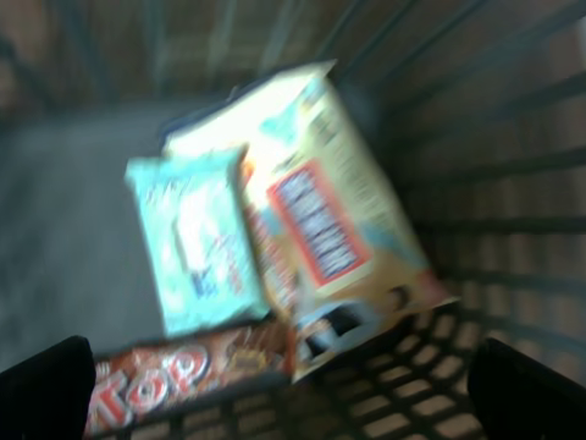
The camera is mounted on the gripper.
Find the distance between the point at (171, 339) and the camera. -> The camera is 29 centimetres from the point at (171, 339).
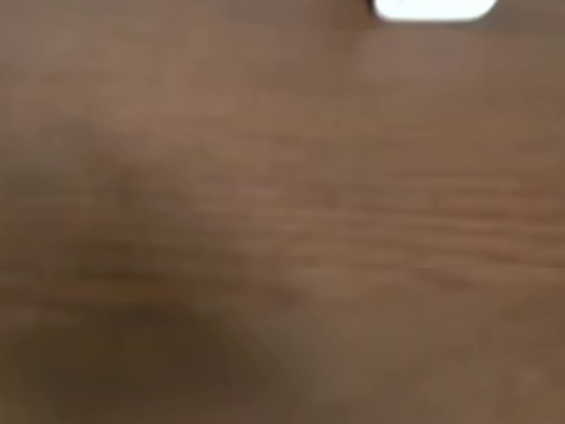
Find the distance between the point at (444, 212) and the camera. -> The camera is 45 centimetres from the point at (444, 212).
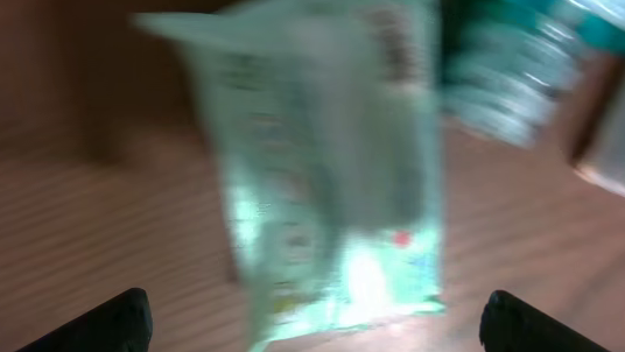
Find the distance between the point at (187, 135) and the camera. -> The camera is 13 centimetres from the point at (187, 135).
